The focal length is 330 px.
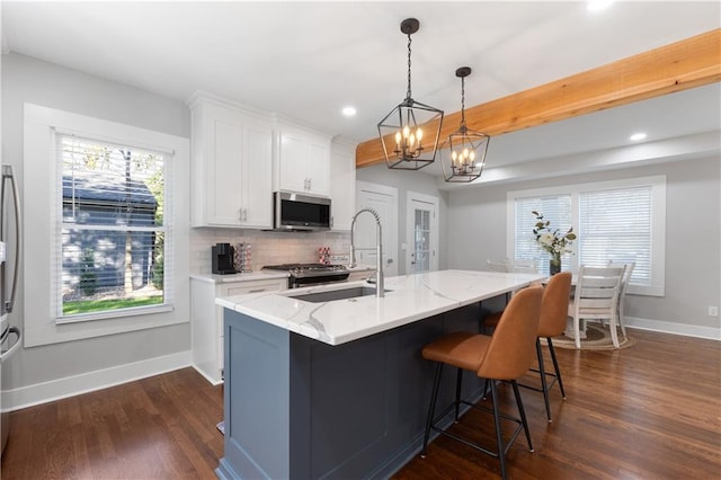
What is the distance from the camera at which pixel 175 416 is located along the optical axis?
7.52 feet

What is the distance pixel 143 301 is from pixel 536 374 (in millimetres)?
3650

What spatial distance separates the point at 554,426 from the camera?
85.4 inches

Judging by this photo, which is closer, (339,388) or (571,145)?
(339,388)

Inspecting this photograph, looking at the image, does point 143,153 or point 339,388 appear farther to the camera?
point 143,153

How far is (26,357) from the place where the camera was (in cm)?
245

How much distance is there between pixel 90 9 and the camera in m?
1.97

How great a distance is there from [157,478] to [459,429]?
174 centimetres

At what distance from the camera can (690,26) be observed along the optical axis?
2.04m

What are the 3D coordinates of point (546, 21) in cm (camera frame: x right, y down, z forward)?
(114, -133, 202)

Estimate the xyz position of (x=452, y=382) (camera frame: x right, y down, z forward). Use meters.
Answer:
(0.64, 0.99, 2.30)

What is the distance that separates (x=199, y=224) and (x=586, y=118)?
13.5 ft

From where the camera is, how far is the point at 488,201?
6.32m

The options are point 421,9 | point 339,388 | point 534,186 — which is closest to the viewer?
point 339,388

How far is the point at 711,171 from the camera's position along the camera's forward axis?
4.23 metres

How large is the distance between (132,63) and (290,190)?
5.60ft

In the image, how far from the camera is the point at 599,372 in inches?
121

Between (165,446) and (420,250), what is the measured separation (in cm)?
490

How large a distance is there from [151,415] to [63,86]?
2611 mm

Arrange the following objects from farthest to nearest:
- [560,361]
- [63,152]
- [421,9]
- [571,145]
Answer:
[571,145]
[560,361]
[63,152]
[421,9]

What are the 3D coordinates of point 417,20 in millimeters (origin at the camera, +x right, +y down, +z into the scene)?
(346, -1333, 2012)

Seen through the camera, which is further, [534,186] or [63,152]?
[534,186]

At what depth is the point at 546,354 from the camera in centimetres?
351
